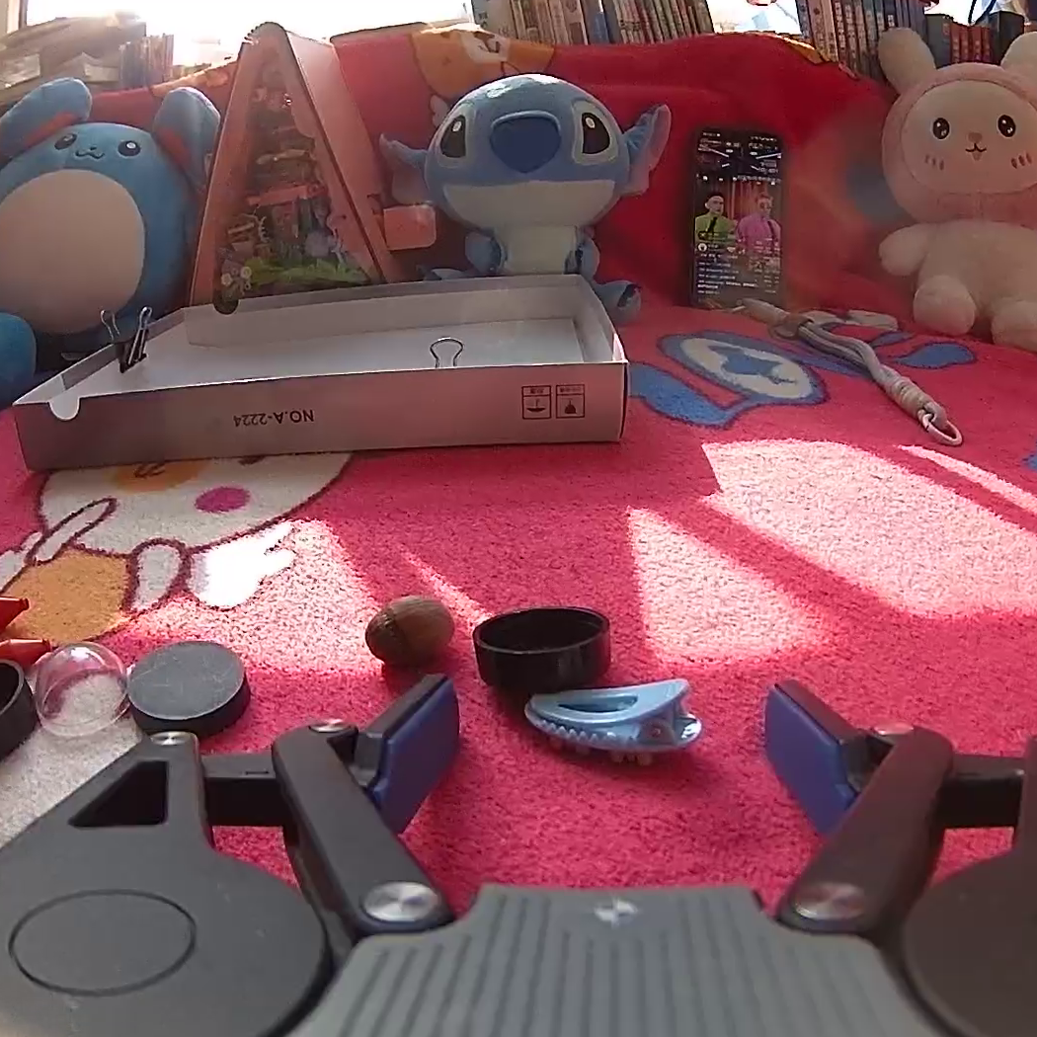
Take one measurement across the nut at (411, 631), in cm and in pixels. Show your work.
Physical size ≈ 2.3 cm
Endpoints: (370, 652), (448, 613)
Size in the image = √((448 - 370)² + (652 - 613)²) = 87 px
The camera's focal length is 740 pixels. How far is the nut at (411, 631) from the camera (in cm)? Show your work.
Distance = focal length · physical size / size in the image = 740 · 2.3 / 87 = 19.6 cm
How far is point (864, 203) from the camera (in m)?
0.59
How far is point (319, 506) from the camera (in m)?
0.26
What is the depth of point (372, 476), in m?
0.29
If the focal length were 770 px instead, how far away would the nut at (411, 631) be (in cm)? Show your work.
Distance = focal length · physical size / size in the image = 770 · 2.3 / 87 = 20.4 cm
